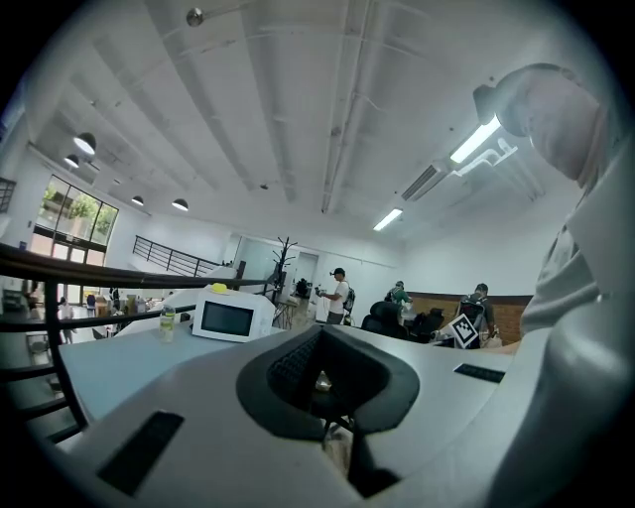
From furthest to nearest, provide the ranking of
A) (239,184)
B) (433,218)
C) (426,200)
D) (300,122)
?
1. (239,184)
2. (433,218)
3. (426,200)
4. (300,122)

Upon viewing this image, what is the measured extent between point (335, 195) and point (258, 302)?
3.386 m

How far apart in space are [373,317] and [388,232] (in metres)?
4.162

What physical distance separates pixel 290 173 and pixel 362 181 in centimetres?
176.4

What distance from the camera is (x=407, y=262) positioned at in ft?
14.354

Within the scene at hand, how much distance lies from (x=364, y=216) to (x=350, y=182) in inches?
60.68

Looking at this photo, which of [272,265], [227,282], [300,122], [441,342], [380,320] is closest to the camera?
[441,342]

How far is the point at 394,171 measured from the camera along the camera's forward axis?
2427 millimetres

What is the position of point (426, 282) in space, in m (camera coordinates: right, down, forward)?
(2.789, 0.740, 3.393)

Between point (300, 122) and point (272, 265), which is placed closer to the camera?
point (300, 122)

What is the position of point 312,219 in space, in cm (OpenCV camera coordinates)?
(-21.9, -108.4, 466.8)

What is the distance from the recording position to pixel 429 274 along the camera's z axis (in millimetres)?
3352

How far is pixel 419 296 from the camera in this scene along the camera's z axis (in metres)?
3.536

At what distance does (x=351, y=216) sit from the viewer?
471.0cm

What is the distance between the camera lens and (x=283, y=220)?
15.186ft

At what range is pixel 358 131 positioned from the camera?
1.903 meters

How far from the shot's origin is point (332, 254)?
4.582 m

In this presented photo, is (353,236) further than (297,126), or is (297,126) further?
(353,236)

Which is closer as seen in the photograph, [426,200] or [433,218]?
[426,200]

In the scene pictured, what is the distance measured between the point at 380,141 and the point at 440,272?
313.2 centimetres

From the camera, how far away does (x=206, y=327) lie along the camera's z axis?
0.641m

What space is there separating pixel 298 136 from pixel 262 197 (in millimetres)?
2839

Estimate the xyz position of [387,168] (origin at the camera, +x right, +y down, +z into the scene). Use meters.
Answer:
(1.271, -1.598, 2.427)
